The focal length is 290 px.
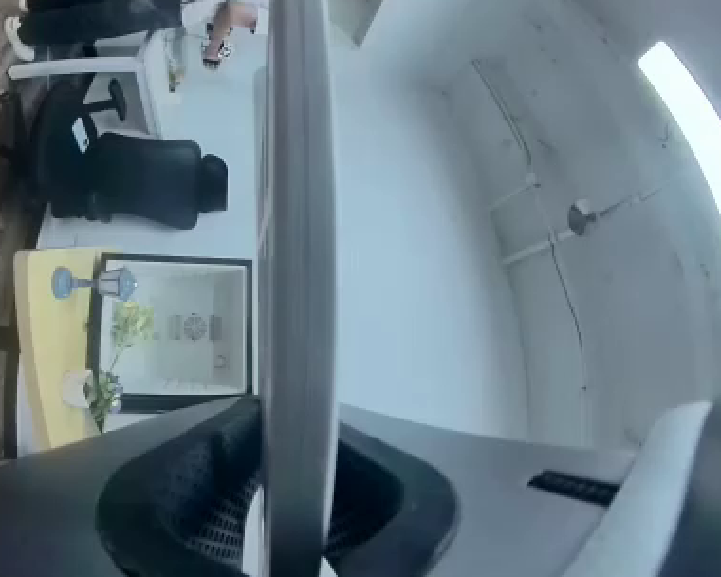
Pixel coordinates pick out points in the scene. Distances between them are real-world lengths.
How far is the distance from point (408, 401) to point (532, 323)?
1.03m

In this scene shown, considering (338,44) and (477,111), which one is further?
(477,111)

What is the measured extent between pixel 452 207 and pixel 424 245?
0.44 metres

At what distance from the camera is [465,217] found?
2.01 m

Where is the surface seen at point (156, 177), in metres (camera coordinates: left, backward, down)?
(0.965, -1.080, -0.539)

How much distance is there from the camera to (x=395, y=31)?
177.7 cm

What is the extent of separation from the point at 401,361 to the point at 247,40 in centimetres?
270.2

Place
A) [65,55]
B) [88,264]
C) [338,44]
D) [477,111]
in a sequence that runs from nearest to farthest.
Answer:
[88,264] → [65,55] → [338,44] → [477,111]

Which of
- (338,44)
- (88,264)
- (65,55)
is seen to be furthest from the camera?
(338,44)

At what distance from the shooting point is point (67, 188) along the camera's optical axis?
668 millimetres

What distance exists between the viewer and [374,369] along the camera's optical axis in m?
1.42

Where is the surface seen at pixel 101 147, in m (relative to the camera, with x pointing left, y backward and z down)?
(1.221, -0.908, -0.689)

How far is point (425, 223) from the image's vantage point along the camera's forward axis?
1822 millimetres

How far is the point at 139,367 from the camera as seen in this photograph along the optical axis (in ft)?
2.45

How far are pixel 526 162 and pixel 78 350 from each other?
251.5 centimetres

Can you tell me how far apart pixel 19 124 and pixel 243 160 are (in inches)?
49.44

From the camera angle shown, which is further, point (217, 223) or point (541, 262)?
point (541, 262)

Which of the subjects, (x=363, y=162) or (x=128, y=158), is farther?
(x=363, y=162)

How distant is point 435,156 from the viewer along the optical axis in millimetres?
2071

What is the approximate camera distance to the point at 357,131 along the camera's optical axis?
5.924ft

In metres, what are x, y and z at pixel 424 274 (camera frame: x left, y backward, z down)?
(-0.367, -1.704, -0.079)

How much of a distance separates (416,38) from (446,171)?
3.655 ft

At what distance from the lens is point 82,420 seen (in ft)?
1.58
